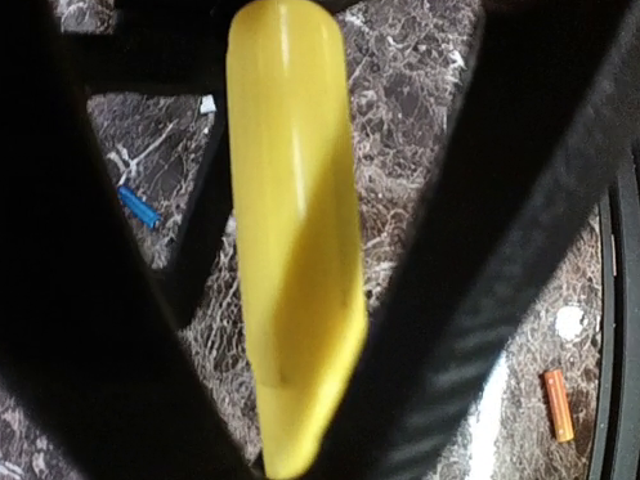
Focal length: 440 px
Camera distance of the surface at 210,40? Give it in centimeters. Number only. 9.8
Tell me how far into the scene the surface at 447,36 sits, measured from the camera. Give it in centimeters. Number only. 32.6
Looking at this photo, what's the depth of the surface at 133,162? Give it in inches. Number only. 11.5
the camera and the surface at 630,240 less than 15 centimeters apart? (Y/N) N
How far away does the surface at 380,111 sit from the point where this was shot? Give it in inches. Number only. 11.8
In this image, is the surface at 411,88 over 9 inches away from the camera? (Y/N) Y
